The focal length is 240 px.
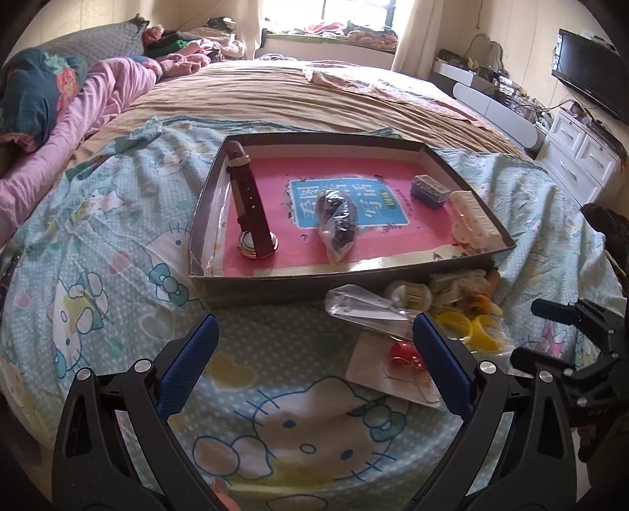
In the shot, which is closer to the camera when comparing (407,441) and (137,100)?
(407,441)

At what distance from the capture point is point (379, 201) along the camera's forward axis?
262mm

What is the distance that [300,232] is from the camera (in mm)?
221

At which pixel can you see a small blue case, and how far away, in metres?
(429,191), 0.261 metres

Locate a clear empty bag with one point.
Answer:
(365,309)

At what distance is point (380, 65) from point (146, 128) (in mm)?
2722

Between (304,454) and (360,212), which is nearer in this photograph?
(304,454)

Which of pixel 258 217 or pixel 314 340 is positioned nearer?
pixel 314 340

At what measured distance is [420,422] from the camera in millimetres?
117

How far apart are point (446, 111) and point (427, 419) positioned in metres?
0.931

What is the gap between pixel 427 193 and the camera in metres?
0.263

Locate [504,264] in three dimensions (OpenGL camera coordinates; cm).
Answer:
(23.0, -1.6, -22.5)

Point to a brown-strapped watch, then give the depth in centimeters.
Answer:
(252, 204), 17.3 centimeters

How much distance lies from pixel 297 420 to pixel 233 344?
65 millimetres

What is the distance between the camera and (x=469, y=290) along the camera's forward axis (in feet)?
0.556

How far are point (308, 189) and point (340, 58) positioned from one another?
8.941 feet

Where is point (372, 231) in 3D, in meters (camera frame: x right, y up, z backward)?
(0.057, 0.019, -0.233)

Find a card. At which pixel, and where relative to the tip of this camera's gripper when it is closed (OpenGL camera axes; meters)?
[400, 356], offset (0.054, -0.031, -0.004)

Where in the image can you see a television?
(589, 75)

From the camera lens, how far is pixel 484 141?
538mm

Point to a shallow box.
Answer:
(275, 281)

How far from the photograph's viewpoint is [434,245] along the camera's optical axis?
0.229 m

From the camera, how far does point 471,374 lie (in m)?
0.060
